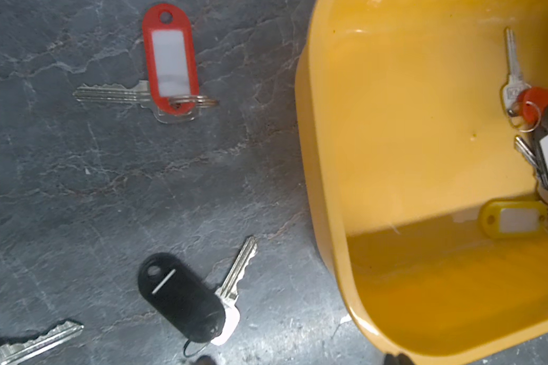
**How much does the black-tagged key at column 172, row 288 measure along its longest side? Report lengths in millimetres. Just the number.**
50

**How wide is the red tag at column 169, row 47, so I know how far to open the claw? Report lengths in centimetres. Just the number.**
2.2

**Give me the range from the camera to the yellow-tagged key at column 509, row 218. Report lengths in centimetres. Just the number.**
22.3

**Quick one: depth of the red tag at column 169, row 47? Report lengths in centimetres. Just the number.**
16.9

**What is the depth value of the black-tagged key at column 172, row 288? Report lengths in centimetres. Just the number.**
17.1

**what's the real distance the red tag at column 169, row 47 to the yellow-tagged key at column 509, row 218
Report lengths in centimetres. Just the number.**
21.9

